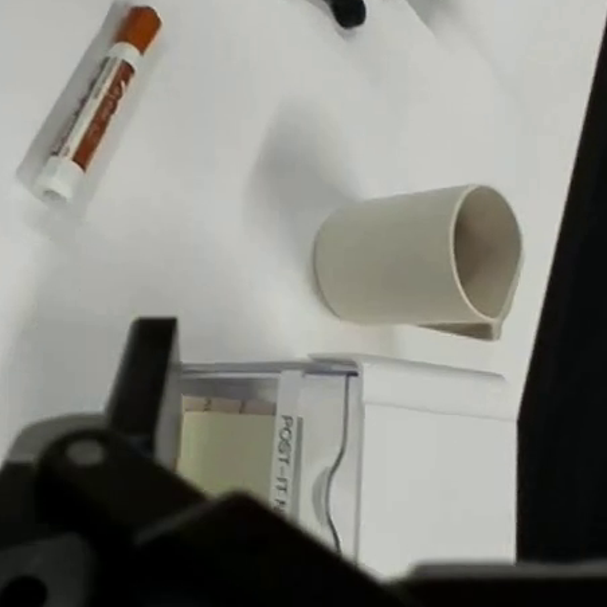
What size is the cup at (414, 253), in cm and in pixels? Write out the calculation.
Actual size ≈ 12.0 cm
Opposite edges: (316, 241), (518, 267)
Size in the image = √((518 - 316)² + (267 - 241)²) = 204 px
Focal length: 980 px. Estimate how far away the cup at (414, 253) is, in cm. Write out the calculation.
Depth = focal length × actual size / size in the image = 980 × 12.0 / 204 = 57.6 cm
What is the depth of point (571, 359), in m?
2.287
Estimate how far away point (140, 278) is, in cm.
49.8
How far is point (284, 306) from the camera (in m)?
0.573
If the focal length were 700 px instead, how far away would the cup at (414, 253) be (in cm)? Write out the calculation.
Depth = focal length × actual size / size in the image = 700 × 12.0 / 204 = 41.2 cm
